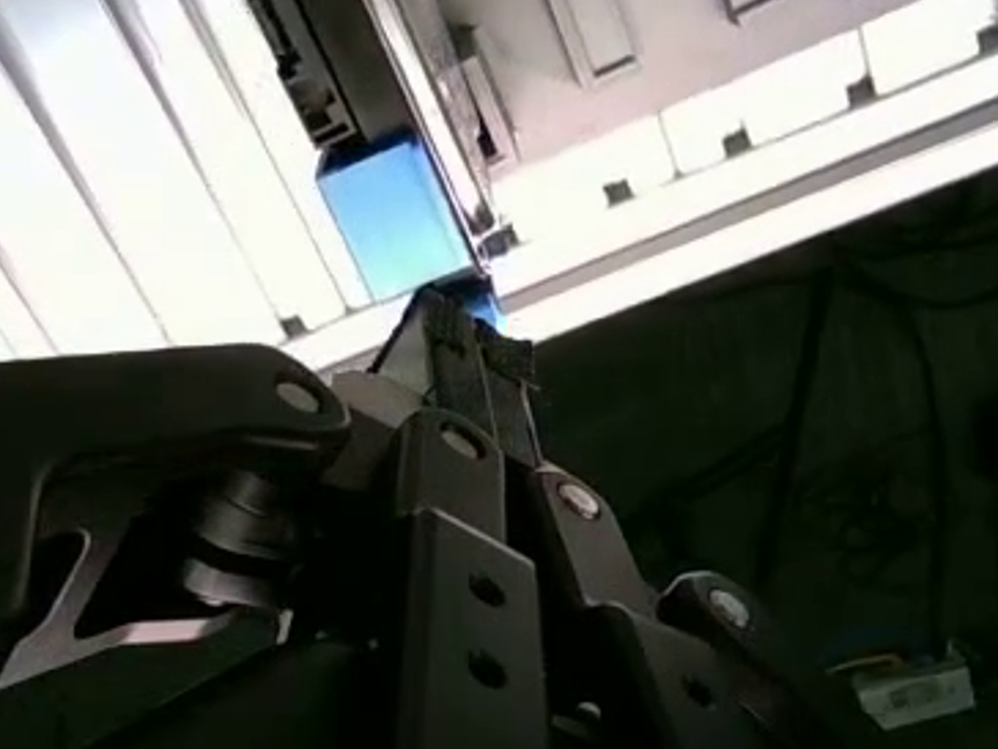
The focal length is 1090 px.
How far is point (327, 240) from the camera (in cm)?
36.6
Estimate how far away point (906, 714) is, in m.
1.537
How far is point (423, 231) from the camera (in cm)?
19.9
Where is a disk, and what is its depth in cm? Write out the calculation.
Location: (390, 215)
Edges: (344, 239), (441, 195)
Size in pixels = sqrt((441 - 344)**2 + (239 - 195)**2) = 107 px
Physical size ~ 1.9 cm
Distance = focal length * physical size / size in pixels = 1090 * 1.9 / 107 = 19.4 cm
